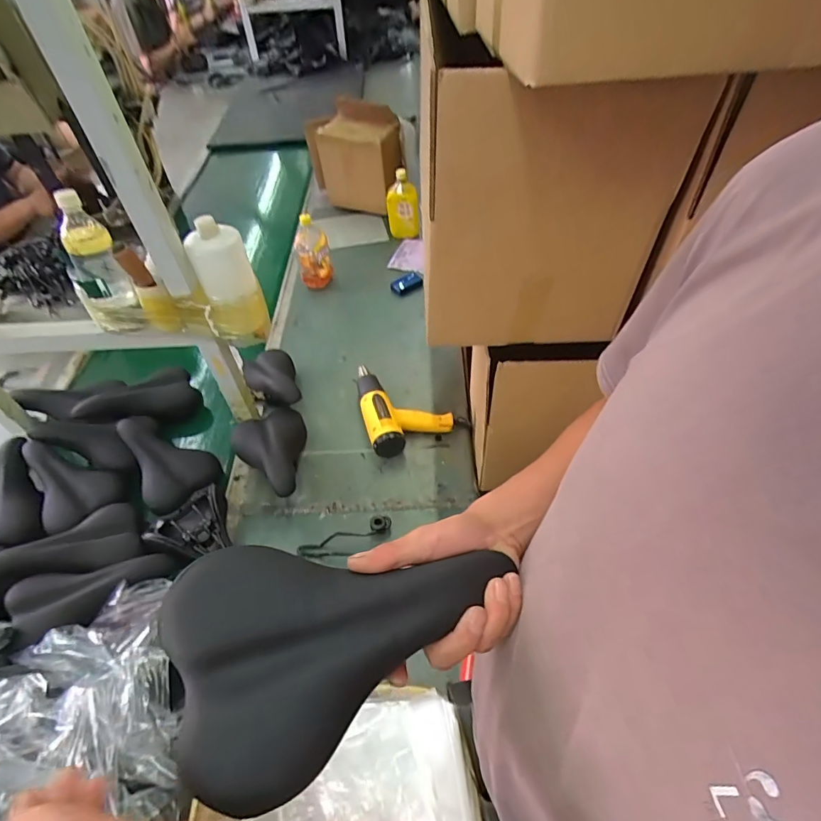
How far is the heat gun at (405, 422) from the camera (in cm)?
109.6
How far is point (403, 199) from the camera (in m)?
1.466
